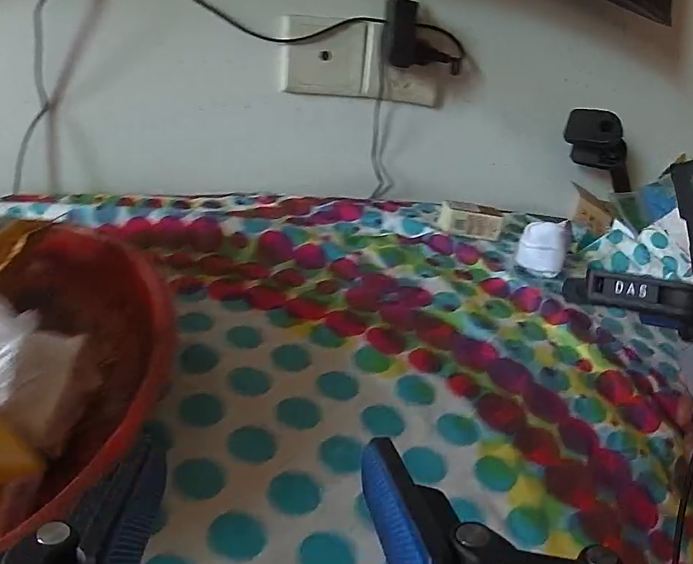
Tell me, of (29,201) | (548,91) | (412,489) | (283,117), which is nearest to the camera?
(412,489)

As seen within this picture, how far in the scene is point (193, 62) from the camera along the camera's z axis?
1.374 feet

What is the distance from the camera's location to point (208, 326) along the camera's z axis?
0.29 metres

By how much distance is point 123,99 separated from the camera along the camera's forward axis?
419 millimetres

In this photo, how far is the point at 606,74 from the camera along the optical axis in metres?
0.52

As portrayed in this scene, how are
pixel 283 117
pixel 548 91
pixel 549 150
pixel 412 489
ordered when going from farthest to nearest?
pixel 549 150, pixel 548 91, pixel 283 117, pixel 412 489

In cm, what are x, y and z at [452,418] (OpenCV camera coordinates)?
(6.3, 7.6, 25.0)

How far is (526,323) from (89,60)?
1.597 feet

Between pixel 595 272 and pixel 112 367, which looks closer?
pixel 112 367

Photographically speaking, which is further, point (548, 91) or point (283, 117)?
point (548, 91)

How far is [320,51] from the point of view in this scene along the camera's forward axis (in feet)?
1.43

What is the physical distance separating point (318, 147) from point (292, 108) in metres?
0.05

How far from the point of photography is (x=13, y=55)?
354 millimetres

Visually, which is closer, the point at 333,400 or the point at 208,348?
the point at 333,400

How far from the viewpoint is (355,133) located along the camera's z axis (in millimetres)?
499

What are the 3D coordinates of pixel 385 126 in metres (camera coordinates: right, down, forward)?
(0.048, -0.177, 0.502)

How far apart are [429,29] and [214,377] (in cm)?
42.6

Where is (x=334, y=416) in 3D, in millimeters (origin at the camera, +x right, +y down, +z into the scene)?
(-5, 72, 239)

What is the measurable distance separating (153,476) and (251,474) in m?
0.11

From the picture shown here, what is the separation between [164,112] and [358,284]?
0.28 meters

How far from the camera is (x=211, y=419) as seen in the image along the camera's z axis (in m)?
0.22

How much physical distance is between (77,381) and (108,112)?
35.2cm

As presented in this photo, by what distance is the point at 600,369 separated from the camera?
1.001ft
